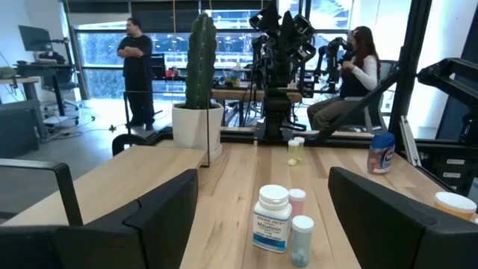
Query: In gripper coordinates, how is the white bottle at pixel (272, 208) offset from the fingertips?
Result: Right: 1.2 in, down: 5.4 in and forward: 6.5 in
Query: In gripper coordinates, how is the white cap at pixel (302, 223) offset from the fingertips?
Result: Right: 2.6 in, down: 5.7 in and forward: 5.8 in
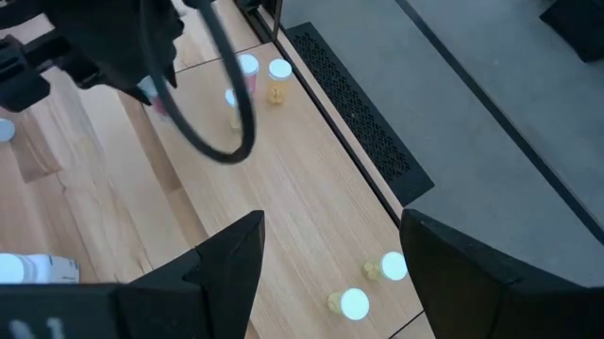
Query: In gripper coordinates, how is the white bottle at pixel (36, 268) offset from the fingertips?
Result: Left: 9.9 in, down: 4.8 in and forward: 5.0 in
